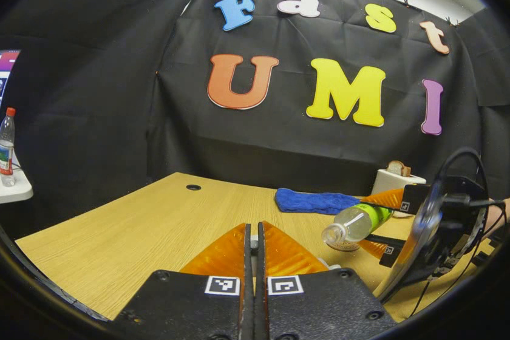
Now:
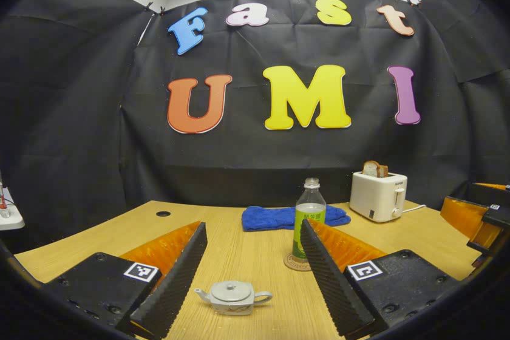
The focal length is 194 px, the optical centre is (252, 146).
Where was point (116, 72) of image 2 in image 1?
[156, 38]
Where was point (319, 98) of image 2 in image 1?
[359, 96]
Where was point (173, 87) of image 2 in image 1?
[217, 61]
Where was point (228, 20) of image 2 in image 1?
[279, 6]
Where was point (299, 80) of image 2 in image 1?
[343, 75]
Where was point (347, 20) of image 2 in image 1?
[392, 28]
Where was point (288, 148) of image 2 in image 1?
[324, 137]
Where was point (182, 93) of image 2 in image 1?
[226, 68]
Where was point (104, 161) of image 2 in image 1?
[131, 126]
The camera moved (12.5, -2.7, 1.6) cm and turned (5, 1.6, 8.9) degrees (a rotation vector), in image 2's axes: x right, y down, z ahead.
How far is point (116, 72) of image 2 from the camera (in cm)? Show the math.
Same point in image 1: (156, 38)
Lens distortion: too large to triangulate
Estimated depth ≈ 75.4 cm
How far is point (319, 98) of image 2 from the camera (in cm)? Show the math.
Same point in image 1: (359, 96)
Lens distortion: too large to triangulate
Estimated depth ≈ 71.7 cm
